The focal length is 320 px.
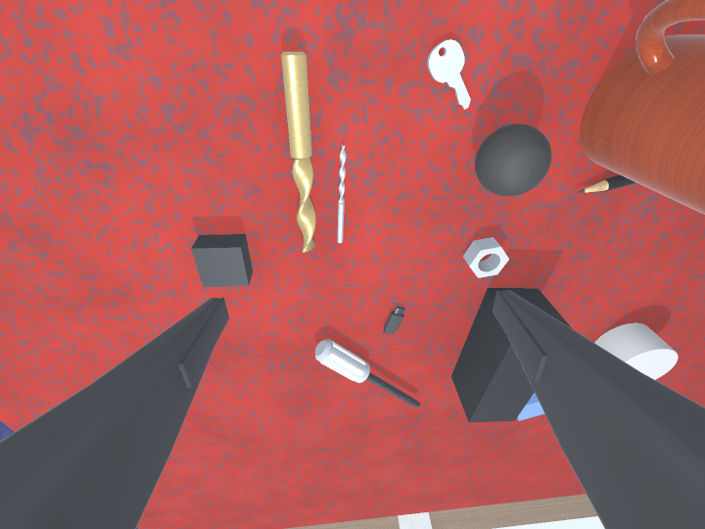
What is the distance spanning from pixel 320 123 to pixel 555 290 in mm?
238

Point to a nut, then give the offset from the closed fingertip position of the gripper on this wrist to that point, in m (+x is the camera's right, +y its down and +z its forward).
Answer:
[491,262], offset (0.104, -0.015, 0.140)

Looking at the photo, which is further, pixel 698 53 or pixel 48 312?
pixel 48 312

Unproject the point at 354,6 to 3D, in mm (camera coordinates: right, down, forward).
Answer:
(1, -125, 156)

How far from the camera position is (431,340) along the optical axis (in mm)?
304

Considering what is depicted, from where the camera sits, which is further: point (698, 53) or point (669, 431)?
point (698, 53)

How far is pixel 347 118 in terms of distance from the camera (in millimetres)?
185

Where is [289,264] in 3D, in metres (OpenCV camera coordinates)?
(-0.047, 0.000, 0.240)

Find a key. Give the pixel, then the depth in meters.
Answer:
(449,69), 0.172 meters

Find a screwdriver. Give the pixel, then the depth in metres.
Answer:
(354, 368), 0.288 metres

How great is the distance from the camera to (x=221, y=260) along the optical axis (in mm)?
214

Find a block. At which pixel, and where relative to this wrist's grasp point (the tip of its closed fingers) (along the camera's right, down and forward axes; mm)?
[222,260], offset (-88, -16, 106)

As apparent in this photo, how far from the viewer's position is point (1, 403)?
1.005ft

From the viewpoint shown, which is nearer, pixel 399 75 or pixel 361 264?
pixel 399 75

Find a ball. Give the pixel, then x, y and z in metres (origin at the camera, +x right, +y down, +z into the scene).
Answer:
(513, 160), at (0.085, -0.055, 0.169)

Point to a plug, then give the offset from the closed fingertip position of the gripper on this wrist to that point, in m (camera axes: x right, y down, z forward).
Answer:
(394, 320), offset (0.033, 0.035, 0.169)

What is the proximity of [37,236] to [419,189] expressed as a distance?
253 millimetres

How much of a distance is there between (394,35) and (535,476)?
635mm

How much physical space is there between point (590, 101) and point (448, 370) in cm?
25.4

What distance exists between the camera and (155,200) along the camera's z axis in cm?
20.4

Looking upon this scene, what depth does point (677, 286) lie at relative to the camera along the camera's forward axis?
0.945ft

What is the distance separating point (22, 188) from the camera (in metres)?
0.193

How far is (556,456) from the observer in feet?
1.564
